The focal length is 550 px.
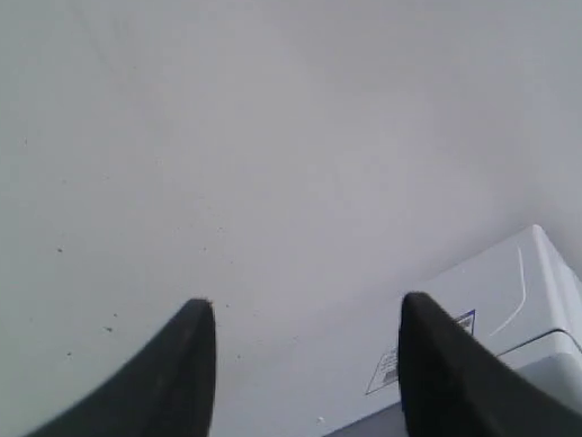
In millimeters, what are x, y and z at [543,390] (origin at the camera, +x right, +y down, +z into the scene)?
(140, 95, 314)

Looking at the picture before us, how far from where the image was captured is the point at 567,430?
0.070 metres

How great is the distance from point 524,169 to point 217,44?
0.374m

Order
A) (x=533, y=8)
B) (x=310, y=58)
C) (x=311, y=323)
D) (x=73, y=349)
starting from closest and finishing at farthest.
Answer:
(x=533, y=8), (x=310, y=58), (x=311, y=323), (x=73, y=349)

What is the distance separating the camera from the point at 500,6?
1.794 ft

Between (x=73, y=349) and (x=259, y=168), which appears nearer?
(x=259, y=168)

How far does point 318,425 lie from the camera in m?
0.425

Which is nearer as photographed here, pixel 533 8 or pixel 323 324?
pixel 533 8

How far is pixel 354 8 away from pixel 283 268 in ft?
1.057

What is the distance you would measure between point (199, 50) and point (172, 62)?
4.0 centimetres

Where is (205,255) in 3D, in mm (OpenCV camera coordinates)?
(-112, 48, 734)

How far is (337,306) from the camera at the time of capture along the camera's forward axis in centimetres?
69.2

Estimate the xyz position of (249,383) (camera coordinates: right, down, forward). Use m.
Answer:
(-0.051, 0.203, 0.704)

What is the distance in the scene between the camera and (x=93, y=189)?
75.5cm

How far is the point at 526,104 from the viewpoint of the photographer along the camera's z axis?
1.849 feet

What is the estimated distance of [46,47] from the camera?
0.727 metres

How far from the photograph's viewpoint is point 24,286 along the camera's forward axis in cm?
82.6

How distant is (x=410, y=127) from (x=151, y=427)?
1.865 ft

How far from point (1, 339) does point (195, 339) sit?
0.887 m

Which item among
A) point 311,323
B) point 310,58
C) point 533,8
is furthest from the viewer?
point 311,323

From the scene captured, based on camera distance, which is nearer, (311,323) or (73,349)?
(311,323)

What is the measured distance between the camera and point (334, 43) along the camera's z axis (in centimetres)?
60.8

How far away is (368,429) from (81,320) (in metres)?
0.547
